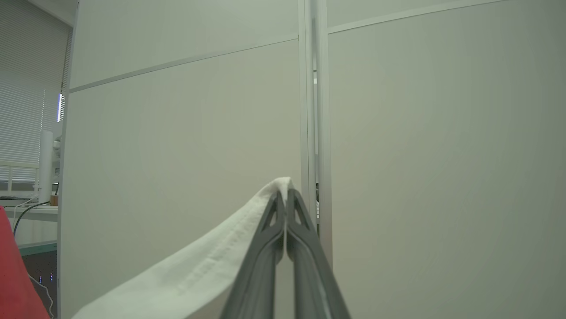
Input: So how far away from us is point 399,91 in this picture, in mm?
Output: 467 mm
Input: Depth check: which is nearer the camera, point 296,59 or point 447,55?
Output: point 447,55
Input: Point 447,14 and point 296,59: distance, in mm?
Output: 334 mm
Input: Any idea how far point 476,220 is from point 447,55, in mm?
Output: 339 mm
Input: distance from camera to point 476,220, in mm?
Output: 421 mm
